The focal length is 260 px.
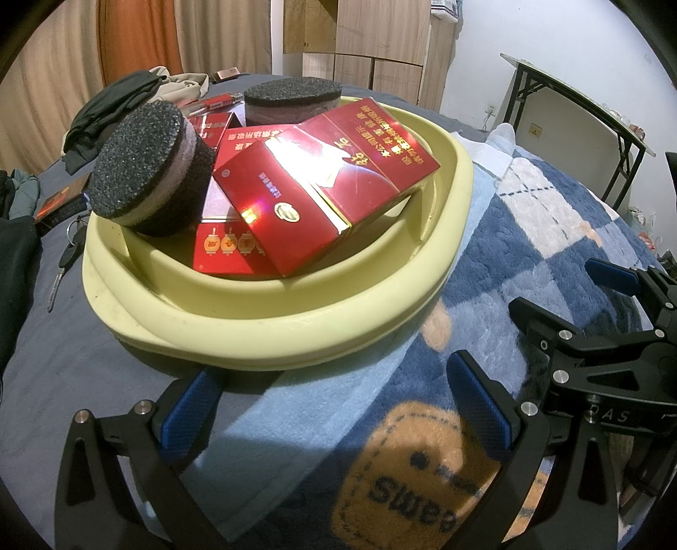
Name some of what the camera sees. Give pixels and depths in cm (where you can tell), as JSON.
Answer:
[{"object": "pale yellow basin", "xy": [271, 334], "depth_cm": 7.5}, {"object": "red pen", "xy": [211, 103]}]

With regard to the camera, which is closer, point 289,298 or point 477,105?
point 289,298

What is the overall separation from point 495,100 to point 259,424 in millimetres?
1986

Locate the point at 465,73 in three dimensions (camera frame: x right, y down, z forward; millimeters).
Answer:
(877, -1378, 1192)

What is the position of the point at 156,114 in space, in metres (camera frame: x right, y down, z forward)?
(-0.080, -0.073, 0.079)

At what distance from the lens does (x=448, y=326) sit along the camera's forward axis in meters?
0.115

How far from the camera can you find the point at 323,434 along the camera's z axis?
0.286ft

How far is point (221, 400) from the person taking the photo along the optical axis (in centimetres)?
9.4

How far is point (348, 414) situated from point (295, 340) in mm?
42

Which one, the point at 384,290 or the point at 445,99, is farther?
the point at 445,99

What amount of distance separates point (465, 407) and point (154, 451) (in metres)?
0.108

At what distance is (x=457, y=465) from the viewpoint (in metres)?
0.079

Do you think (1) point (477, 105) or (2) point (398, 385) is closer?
(2) point (398, 385)

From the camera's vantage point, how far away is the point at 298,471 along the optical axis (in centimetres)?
7.8

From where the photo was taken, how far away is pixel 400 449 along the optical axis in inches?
3.31

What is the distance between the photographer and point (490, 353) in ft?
0.349

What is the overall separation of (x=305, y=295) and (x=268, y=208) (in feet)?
0.113

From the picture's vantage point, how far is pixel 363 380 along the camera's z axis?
0.329 feet
